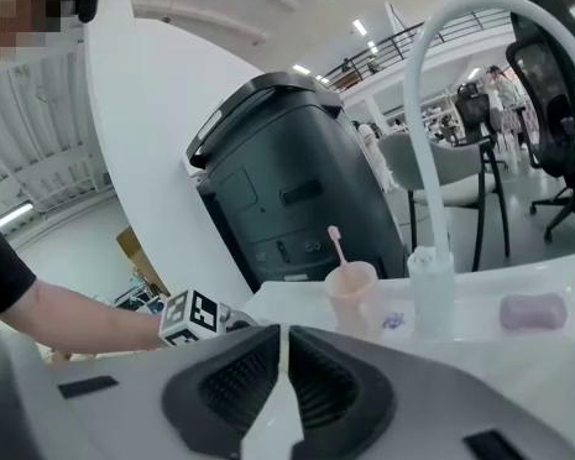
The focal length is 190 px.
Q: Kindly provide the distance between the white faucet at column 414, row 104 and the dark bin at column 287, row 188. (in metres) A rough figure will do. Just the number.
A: 0.41
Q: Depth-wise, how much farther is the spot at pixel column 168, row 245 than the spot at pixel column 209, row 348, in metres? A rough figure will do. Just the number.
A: 0.48
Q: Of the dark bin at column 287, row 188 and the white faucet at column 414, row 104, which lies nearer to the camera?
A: white faucet
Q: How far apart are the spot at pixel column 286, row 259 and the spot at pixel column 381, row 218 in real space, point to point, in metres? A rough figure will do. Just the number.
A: 0.36
